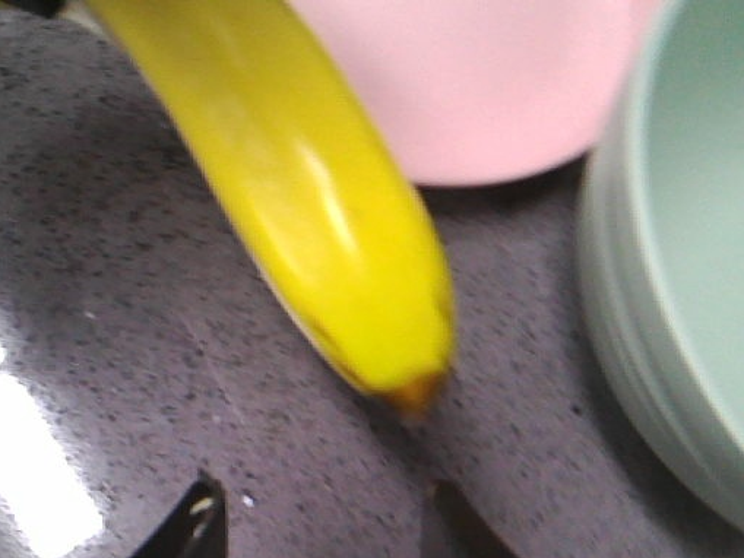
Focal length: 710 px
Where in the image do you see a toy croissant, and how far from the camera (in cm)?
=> No toy croissant in view
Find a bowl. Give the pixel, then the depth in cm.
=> x=705, y=265, 26.5 cm
